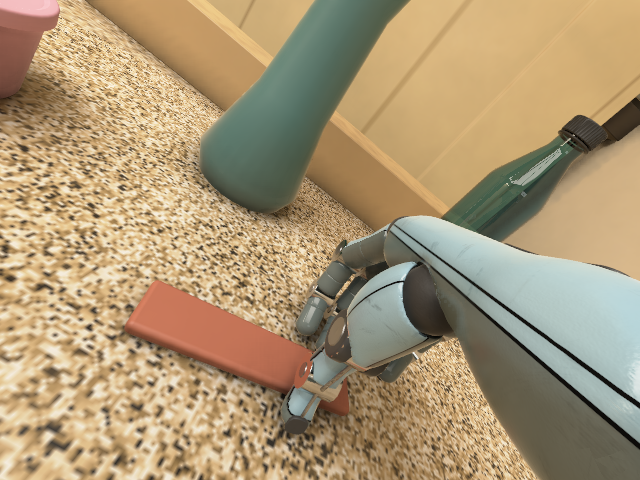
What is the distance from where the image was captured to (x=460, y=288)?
0.274 feet

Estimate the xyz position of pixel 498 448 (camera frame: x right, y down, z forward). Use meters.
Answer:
(0.151, 0.176, 0.265)

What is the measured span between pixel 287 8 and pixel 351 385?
75.7 cm

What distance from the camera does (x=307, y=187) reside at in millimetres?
410

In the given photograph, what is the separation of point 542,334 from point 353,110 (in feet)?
2.474

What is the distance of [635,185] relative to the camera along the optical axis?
1.919ft

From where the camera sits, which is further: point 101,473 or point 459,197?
point 459,197

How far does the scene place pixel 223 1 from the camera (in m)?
0.683

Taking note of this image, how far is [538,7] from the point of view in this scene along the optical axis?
1.983ft

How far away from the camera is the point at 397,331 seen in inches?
4.23

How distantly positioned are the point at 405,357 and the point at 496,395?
0.138 m

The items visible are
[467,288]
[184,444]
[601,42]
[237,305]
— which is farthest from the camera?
[601,42]

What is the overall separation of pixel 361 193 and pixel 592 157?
2.150ft

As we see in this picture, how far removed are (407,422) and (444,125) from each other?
2.219ft

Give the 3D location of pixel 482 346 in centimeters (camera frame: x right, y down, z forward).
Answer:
(3.5, 2.3, 6.8)

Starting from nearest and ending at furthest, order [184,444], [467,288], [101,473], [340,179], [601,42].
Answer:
[467,288], [101,473], [184,444], [340,179], [601,42]

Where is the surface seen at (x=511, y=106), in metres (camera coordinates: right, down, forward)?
(0.419, -0.292, 0.683)

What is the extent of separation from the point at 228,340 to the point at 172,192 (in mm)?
127

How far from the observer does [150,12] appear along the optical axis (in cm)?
37.5

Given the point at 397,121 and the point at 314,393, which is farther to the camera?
the point at 397,121

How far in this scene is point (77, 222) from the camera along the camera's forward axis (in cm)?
16.6

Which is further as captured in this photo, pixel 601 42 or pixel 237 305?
pixel 601 42

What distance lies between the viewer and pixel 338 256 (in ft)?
0.663
